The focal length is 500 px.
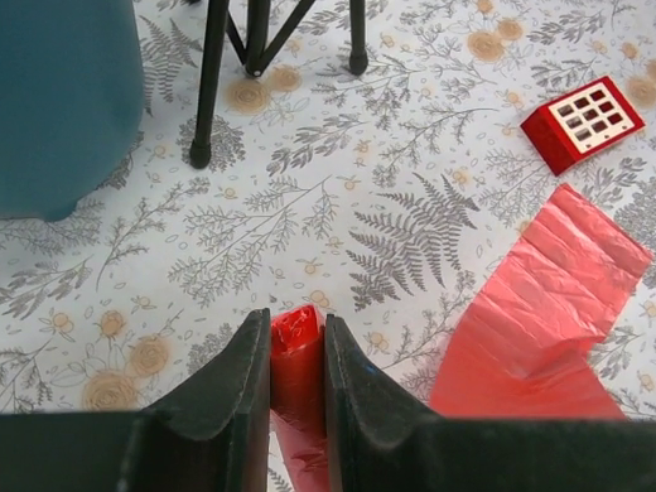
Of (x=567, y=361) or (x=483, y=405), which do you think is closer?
(x=483, y=405)

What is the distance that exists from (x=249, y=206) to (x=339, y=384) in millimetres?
349

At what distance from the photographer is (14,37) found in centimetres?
21.7

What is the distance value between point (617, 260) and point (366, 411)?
48.6cm

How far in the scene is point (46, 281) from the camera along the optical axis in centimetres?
37.5

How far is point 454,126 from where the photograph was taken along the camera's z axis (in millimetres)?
497

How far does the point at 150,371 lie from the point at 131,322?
1.63 inches

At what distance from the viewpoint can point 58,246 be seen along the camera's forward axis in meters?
0.386

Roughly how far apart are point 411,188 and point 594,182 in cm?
19.4

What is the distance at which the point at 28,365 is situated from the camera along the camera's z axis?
35.3 cm

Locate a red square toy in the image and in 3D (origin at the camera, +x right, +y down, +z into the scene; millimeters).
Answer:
(582, 120), at (242, -119, 486)

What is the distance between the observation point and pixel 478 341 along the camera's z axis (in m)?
0.425

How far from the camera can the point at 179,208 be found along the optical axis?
41.5 centimetres

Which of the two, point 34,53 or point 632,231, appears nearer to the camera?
point 34,53

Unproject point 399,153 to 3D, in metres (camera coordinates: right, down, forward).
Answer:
(0.067, -0.087, 0.475)

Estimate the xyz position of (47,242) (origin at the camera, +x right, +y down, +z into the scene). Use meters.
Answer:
(-0.225, -0.003, 0.385)

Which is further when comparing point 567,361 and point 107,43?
point 567,361

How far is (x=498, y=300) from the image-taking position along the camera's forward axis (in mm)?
442
